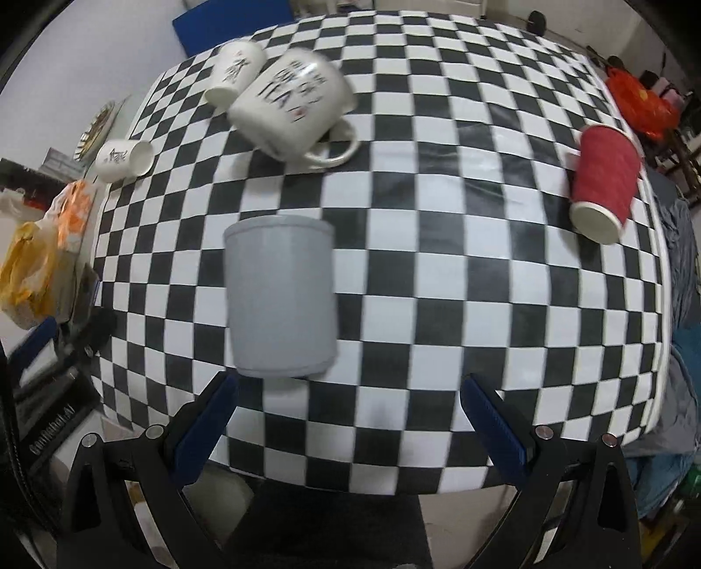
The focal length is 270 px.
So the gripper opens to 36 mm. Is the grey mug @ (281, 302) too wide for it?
Yes
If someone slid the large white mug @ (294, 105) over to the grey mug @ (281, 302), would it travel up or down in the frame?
Down
